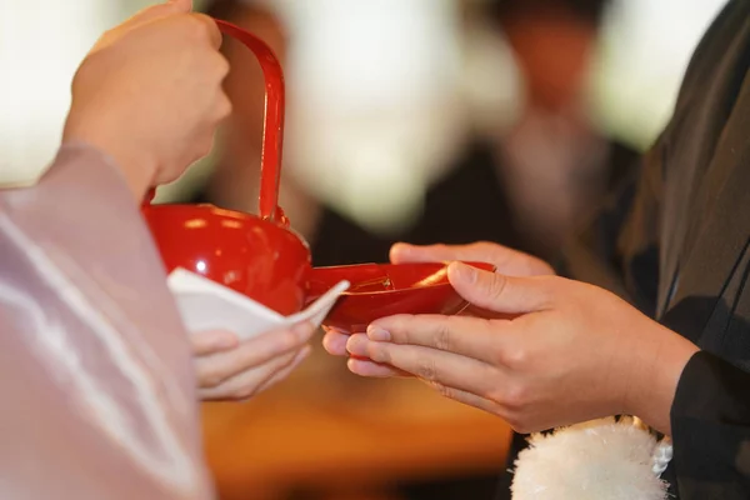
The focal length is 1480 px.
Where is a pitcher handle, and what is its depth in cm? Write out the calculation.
Pixel: (270, 124)
Edge pixels: (255, 36), (268, 219)
Size in the image = √((268 − 255)² + (219 − 36)²) = 183 px
Physical size ≈ 9.8 cm
Distance = focal length × physical size / size in the image = 1480 × 9.8 / 183 = 79.3 cm
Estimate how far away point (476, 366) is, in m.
0.85
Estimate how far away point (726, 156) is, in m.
0.95
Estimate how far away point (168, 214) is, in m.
0.74
